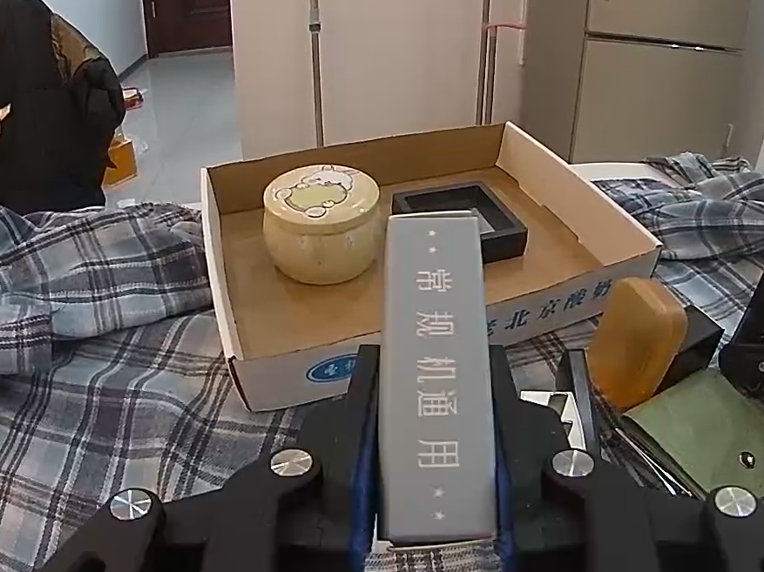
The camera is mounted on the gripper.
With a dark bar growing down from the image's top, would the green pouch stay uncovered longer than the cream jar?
yes
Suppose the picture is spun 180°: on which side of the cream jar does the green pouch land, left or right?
left
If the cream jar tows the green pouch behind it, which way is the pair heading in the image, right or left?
left
